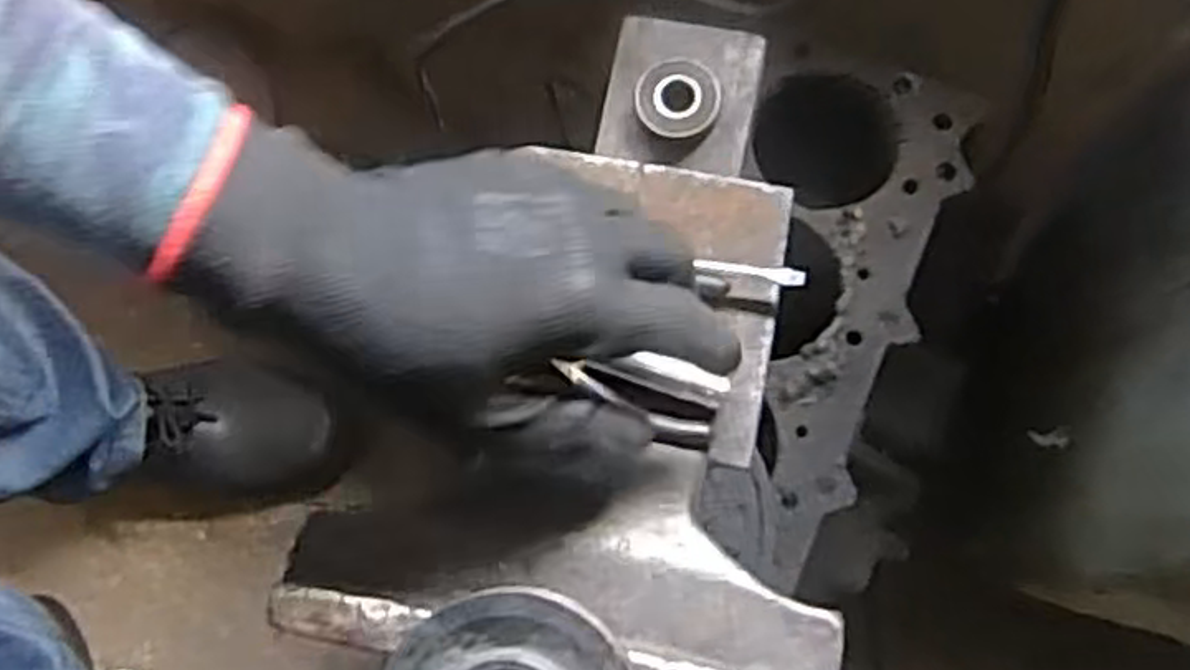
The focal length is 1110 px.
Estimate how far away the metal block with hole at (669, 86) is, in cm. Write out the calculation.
Edge pixels: (606, 85), (757, 109)
Actual size ~ 7.4 cm
Apparent size = sqrt((757 - 606)**2 + (109 - 85)**2) = 153 px
Depth = focal length * actual size / apparent size = 1110 * 7.4 / 153 = 53.7 cm
